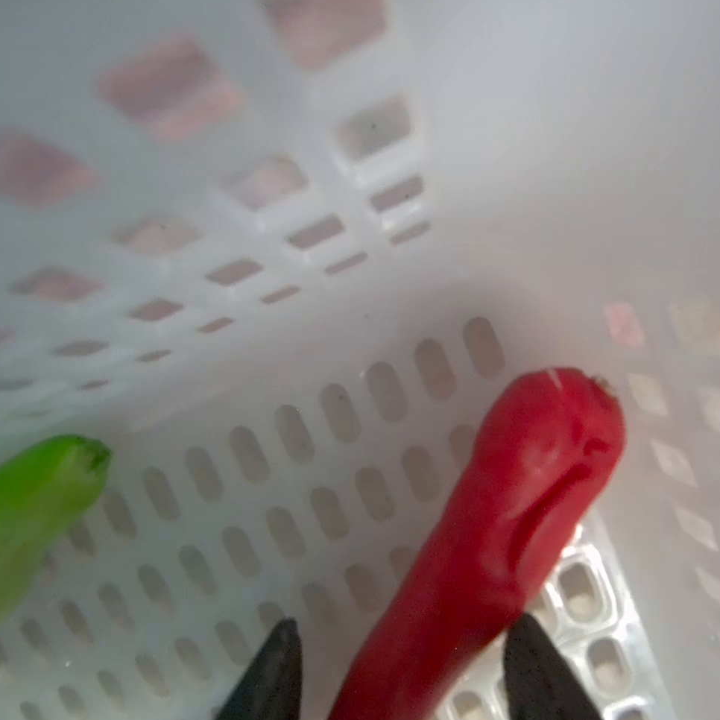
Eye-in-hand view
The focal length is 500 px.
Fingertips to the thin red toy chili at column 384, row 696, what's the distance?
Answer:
0.015 meters
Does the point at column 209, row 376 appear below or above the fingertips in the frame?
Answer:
above
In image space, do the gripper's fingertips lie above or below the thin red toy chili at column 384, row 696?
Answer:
above
